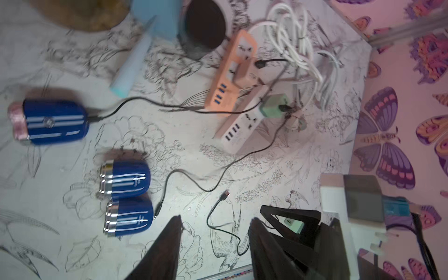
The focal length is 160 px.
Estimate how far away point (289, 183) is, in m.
0.459
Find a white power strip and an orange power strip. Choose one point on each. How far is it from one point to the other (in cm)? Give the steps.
White power strip: pixel (240, 124), depth ≈ 32.4 cm
Orange power strip: pixel (224, 90), depth ≈ 30.1 cm
Offset in the image plane ≈ 6.8 cm
Depth offset = 32.4 - 30.1 = 2.3 cm
Distance = √(offset in the image plane² + depth offset²) = √(6.8² + 2.3²) = 7.2 cm
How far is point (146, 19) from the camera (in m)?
0.248
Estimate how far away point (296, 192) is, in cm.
47.8
